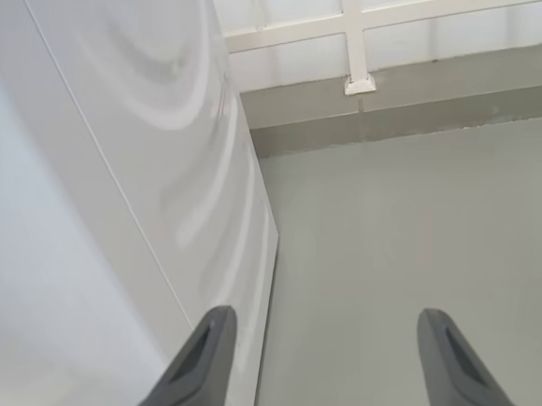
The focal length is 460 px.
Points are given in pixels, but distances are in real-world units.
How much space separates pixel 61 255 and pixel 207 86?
0.29 m

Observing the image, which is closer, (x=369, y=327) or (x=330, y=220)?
(x=369, y=327)

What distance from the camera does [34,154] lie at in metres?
0.25

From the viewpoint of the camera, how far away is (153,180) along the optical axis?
36.5 centimetres

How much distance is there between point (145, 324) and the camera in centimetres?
32.4

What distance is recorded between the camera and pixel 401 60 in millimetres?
1108

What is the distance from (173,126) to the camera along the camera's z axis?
0.41 metres

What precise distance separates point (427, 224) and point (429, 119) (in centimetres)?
34.7

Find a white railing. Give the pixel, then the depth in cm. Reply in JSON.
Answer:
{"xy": [360, 12], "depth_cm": 93.6}

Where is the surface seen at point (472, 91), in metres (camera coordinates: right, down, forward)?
(0.428, -0.235, 0.952)

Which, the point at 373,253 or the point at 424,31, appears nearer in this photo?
the point at 373,253

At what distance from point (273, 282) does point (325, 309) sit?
0.368ft

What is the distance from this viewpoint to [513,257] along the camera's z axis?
60.4 centimetres

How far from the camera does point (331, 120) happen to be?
3.266 feet

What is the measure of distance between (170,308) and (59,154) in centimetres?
15.0

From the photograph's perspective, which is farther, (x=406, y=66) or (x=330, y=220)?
(x=406, y=66)

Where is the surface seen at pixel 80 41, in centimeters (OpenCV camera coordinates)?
(-11.4, -9.7, 29.7)

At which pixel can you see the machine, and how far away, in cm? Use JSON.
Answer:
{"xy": [42, 190], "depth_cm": 26.1}

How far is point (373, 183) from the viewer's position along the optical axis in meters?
0.87
